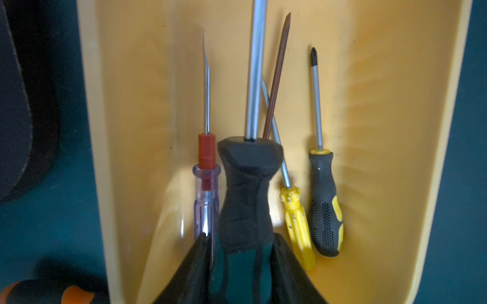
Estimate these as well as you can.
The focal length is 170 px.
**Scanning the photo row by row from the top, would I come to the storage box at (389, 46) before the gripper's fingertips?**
Yes.

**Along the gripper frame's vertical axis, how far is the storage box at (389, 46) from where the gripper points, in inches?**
4 inches up.

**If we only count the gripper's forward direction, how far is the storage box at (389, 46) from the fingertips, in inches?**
2 inches.

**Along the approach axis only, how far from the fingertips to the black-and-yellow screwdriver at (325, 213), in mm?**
36 millimetres.

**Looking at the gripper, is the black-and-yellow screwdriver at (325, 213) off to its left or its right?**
Right.

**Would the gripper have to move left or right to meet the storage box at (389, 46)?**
Right.

